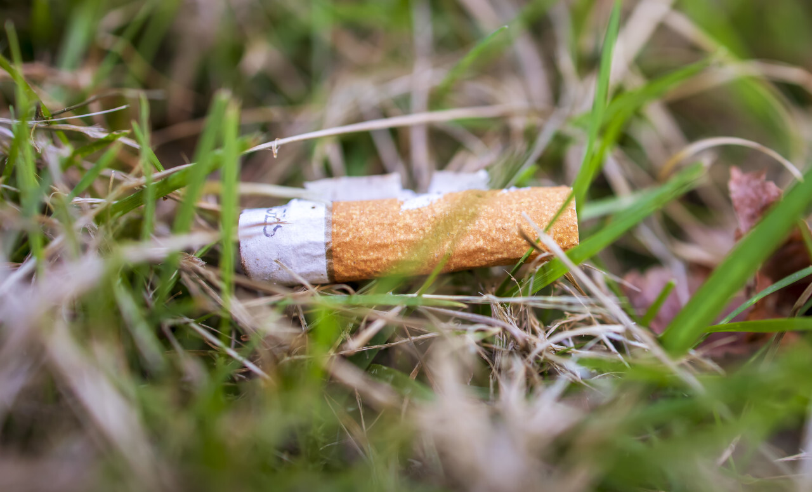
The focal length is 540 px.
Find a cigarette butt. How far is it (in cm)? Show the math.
Position in the image: (398, 235)
Endpoints: (240, 249), (576, 218)
Size in pixels = sqrt((576 - 240)**2 + (249 - 218)**2) = 337 px
Physical size ~ 2.9 cm
Distance from the camera = focal length * physical size / size in pixels = 540 * 2.9 / 337 = 4.6 cm
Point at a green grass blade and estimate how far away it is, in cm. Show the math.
Position in the image: (228, 202)
Endpoints: (223, 330), (231, 99)
Size in pixels = sqrt((231 - 223)**2 + (330 - 99)**2) = 231 px
Physical size ~ 1.8 cm
Distance from the camera = focal length * physical size / size in pixels = 540 * 1.8 / 231 = 4.2 cm
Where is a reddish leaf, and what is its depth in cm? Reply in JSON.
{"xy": [751, 196], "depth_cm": 5.2}
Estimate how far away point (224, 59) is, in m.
0.069
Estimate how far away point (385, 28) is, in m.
0.073
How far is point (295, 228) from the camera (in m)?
0.046
